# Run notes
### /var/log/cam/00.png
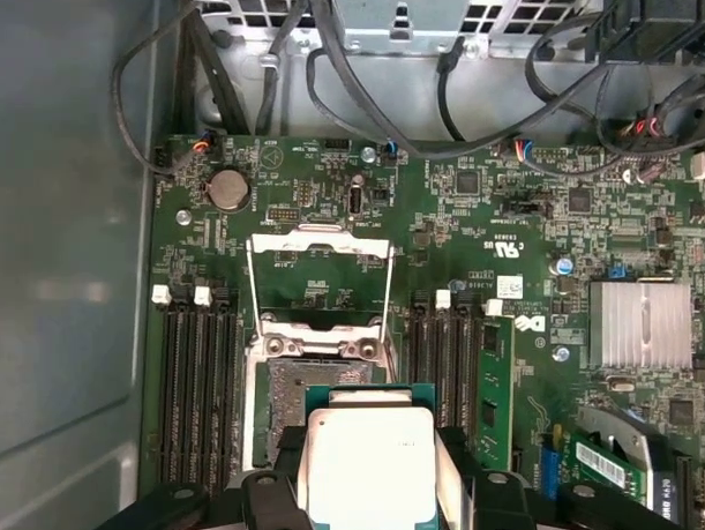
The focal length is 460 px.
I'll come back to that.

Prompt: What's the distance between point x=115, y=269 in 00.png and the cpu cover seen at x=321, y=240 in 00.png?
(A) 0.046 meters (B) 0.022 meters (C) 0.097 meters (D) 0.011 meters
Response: C

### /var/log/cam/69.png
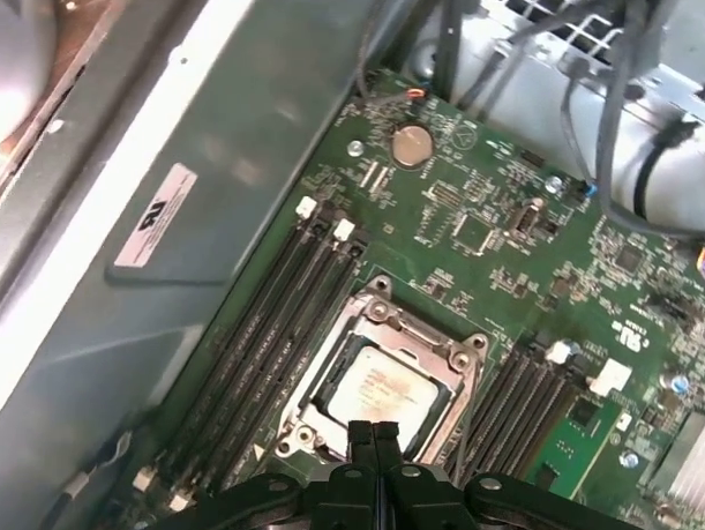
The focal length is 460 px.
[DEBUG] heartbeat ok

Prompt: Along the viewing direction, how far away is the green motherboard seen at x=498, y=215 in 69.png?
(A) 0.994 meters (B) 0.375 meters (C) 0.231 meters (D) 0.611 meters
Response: C

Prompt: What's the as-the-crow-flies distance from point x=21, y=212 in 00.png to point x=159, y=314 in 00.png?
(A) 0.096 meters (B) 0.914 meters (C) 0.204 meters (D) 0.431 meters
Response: A

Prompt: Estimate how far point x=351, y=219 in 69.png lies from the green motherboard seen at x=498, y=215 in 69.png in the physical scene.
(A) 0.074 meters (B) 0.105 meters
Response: A

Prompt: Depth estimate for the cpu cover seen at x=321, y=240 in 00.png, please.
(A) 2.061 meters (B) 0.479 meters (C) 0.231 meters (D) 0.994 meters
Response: C

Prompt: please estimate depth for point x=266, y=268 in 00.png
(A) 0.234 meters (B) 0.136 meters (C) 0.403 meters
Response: A

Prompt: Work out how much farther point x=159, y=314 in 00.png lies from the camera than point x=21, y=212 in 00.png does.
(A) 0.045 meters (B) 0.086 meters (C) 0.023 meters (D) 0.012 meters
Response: B

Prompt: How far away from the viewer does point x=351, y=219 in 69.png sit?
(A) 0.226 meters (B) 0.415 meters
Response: A

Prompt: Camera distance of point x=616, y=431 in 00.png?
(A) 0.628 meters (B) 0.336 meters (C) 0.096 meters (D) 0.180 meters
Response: D

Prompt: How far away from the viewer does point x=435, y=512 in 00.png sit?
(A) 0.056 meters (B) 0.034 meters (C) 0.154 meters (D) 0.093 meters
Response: C

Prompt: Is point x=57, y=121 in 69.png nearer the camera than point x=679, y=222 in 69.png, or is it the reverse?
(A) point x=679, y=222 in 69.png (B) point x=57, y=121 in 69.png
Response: B

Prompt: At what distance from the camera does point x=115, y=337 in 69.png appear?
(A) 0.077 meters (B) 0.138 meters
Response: B

